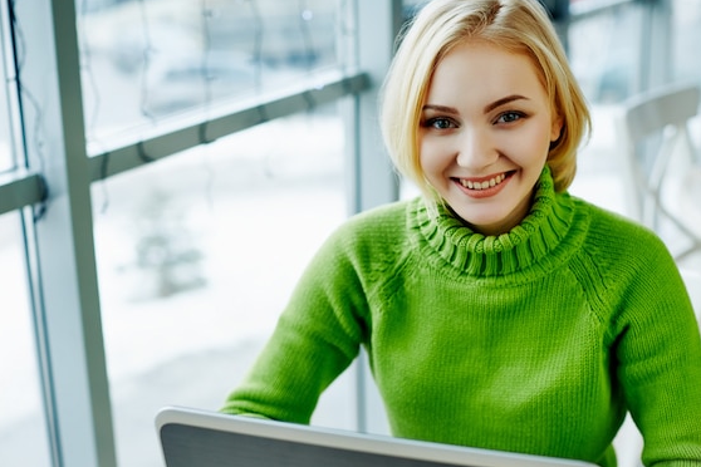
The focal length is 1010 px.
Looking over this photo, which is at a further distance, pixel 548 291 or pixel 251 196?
pixel 251 196

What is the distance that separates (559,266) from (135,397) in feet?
3.23

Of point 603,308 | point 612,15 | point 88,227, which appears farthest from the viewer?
point 612,15

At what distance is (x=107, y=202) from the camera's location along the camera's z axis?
5.54 ft

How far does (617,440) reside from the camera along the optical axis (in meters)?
2.71

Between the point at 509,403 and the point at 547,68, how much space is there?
0.40 meters

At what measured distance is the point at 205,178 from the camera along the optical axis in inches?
80.0

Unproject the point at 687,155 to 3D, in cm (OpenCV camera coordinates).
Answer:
(83, -19, 251)

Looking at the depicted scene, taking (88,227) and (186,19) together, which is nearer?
(88,227)

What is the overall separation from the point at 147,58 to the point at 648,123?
49.7 inches

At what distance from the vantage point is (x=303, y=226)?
7.94ft

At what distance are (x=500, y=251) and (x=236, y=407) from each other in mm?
375

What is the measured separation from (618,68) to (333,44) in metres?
2.20

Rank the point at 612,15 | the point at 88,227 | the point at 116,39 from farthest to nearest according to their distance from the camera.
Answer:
1. the point at 612,15
2. the point at 116,39
3. the point at 88,227

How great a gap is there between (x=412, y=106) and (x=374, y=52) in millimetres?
1190

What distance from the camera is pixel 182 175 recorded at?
1.96 meters

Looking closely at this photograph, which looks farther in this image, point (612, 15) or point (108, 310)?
point (612, 15)

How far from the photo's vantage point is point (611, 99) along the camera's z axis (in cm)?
423

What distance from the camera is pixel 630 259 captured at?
1.21 metres

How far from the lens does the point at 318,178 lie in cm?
239

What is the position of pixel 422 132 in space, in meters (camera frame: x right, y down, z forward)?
(0.09, -0.12, 1.20)

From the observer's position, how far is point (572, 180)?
51.7 inches

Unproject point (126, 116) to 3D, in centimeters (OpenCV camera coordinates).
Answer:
(-38, -20, 171)
